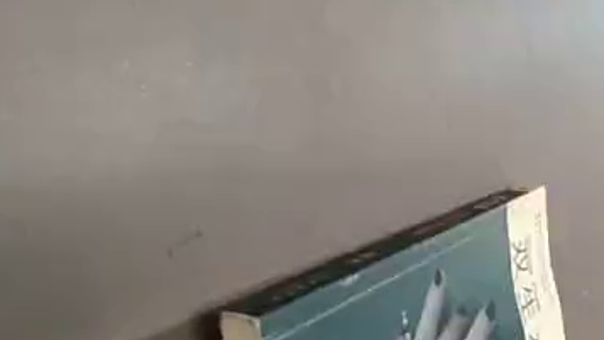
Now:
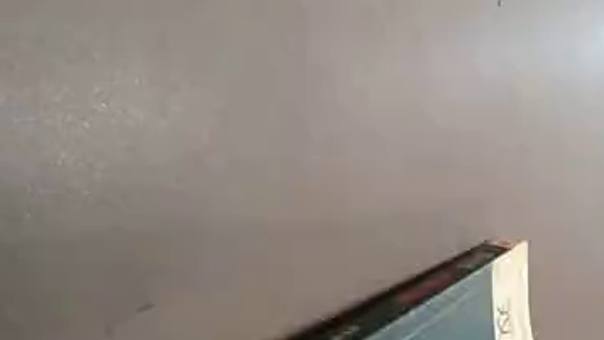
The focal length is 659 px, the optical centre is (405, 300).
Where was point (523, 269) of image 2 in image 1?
[542, 212]
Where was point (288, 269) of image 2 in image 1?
[317, 207]
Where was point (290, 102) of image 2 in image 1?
[314, 63]
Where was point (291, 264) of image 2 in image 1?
[320, 203]
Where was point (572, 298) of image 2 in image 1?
[601, 245]
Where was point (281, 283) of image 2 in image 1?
[311, 218]
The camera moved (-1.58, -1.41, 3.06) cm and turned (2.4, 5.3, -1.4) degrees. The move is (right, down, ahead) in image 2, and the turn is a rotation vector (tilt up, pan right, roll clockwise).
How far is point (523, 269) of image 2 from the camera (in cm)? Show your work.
In image 1: (542, 212)
Lens distortion: small
Corrected for the turn = (542, 212) rotated by (-2.4, -5.3, 1.4) degrees = (481, 244)
Shift in x = 481 - 523 = -42 px
Pixels from centre = 481 - 405 = 76 px
Depth = (focal length * move right - pixels from centre * move ahead) / shift = (659 * (-1.58) - 76 * 3.06) / (-42) = (-1041.22 - 232.56) / (-42) = -1273.78 / (-42) = 30.3 cm
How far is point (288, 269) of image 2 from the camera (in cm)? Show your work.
In image 1: (317, 207)
Lens distortion: small
Corrected for the turn = (317, 207) rotated by (-2.4, -5.3, 1.4) degrees = (257, 231)
Shift in y = 231 - 269 = -38 px
Pixels from centre = 231 - 300 = -69 px
Depth = (focal length * move down - pixels from centre * move ahead) / shift = (659 * (-1.41) - (-69) * 3.06) / (-38) = (-929.19 - (-211.14)) / (-38) = -718.05 / (-38) = 18.9 cm
